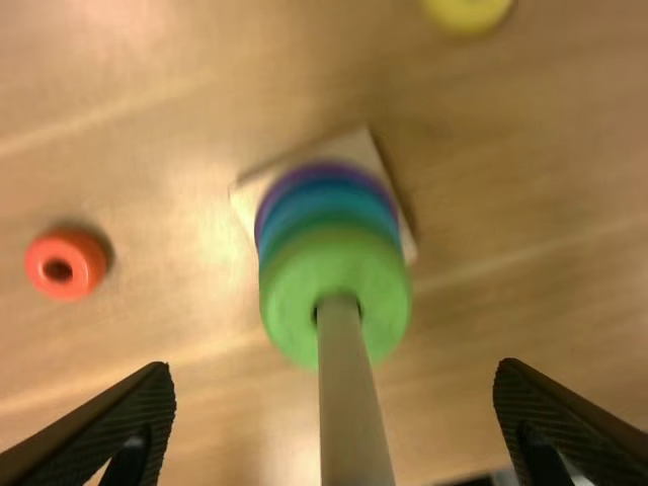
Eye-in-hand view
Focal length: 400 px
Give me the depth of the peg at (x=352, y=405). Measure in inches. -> It's about 3.6 inches away.
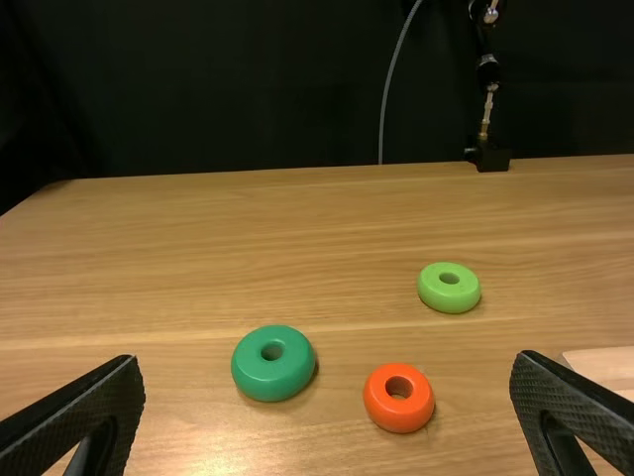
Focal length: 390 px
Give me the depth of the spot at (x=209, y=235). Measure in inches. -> It's about 17.5 inches away.
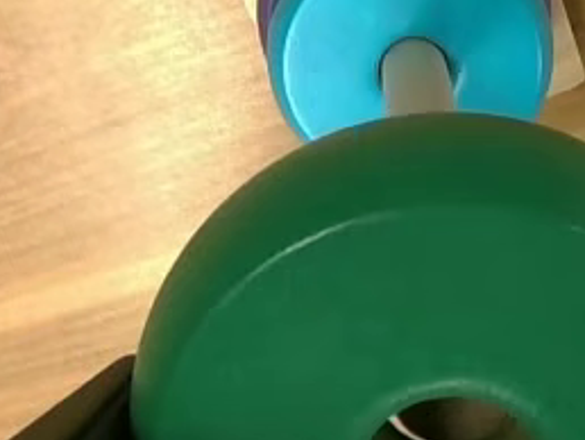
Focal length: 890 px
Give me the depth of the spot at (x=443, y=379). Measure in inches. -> It's about 2.9 inches away.
